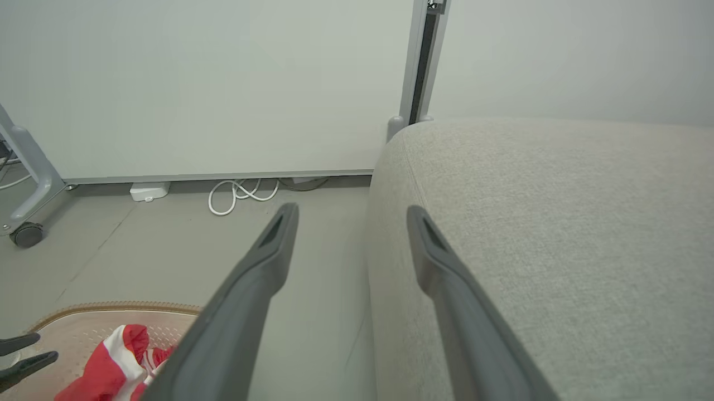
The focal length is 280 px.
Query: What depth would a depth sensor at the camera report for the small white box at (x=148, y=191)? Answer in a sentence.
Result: The small white box at (x=148, y=191) has a depth from the camera of 30.0 in.
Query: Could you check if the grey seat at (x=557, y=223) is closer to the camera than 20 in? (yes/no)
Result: yes
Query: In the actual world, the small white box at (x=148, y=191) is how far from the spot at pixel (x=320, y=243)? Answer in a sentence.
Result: A string stretched from the small white box at (x=148, y=191) to the spot at pixel (x=320, y=243) would measure 20.9 in.
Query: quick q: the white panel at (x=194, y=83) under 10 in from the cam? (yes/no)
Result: no
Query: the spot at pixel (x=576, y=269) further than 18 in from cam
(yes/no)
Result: no
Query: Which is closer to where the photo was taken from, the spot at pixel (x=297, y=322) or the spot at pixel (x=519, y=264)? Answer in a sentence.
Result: Measured from the camera, the closer of the spot at pixel (x=297, y=322) and the spot at pixel (x=519, y=264) is the spot at pixel (x=519, y=264).
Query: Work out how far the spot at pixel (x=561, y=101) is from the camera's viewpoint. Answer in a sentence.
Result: The picture puts the spot at pixel (x=561, y=101) at a depth of 26.7 in.
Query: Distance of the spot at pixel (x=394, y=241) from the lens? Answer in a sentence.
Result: Seen from the camera, the spot at pixel (x=394, y=241) lies at a depth of 11.5 in.
